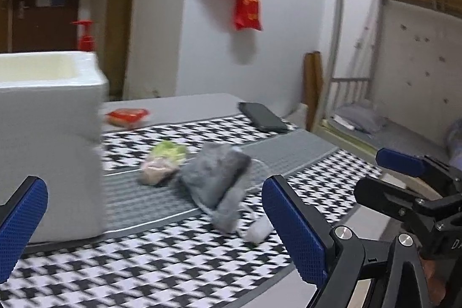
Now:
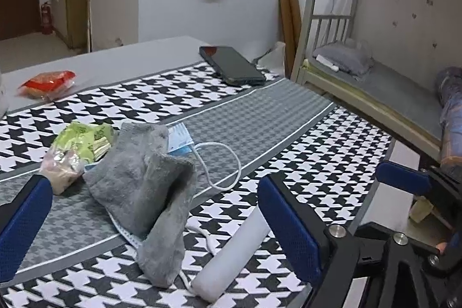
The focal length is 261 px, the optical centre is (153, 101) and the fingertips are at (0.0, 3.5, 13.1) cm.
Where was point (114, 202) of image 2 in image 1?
[197, 185]
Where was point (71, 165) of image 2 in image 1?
[168, 164]
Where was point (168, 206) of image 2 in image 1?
[235, 184]
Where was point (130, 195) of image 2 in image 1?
[208, 180]
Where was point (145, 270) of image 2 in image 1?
[217, 224]
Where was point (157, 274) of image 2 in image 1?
[226, 224]
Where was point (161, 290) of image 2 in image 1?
[226, 237]
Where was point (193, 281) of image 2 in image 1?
[246, 233]
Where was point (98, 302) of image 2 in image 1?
[188, 243]
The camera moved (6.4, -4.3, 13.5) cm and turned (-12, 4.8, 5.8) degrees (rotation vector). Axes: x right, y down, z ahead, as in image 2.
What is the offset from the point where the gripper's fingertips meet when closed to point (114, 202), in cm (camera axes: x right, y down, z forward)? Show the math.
Match in image 1: (197, 185)
Lens distortion: small
Without the rotation = (197, 185) rotated by (12, -4.8, -5.8) degrees = (179, 124)
Disparity in y = 124 - 202 = -78 px
Pixels from centre = 124 - 101 = 23 px
Depth = (focal length * move down - pixels from centre * move ahead) / disparity = (261 * (-4.3) - 23 * 13.5) / (-78) = (-1122.3 - 310.5) / (-78) = -1432.8 / (-78) = 18.4 cm
Right of the camera ~ -2.9 cm
Down from the camera ~ 7.5 cm
From the fingertips = (right, down, depth) - fingertips = (-2.9, 7.5, 18.4) - (0.0, 3.5, 13.1) = (-2.9, 4.0, 5.3) cm
Between the fingers? no
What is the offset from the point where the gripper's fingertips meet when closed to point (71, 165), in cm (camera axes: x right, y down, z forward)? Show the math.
Match in image 1: (168, 164)
Lens distortion: small
Without the rotation = (168, 164) rotated by (12, -4.8, -5.8) degrees = (149, 107)
Disparity in x = 149 - 71 = 78 px
Pixels from centre = 149 - 153 = -4 px
Depth = (focal length * move right - pixels from centre * move ahead) / disparity = (261 * 6.4 - (-4) * 13.5) / 78 = (1670.4 - (-54)) / 78 = 1724.4 / 78 = 22.1 cm
Right of the camera ~ -7.4 cm
Down from the camera ~ 5.7 cm
From the fingertips = (right, down, depth) - fingertips = (-7.4, 5.7, 22.1) - (0.0, 3.5, 13.1) = (-7.4, 2.2, 9.0) cm
Between the fingers? no
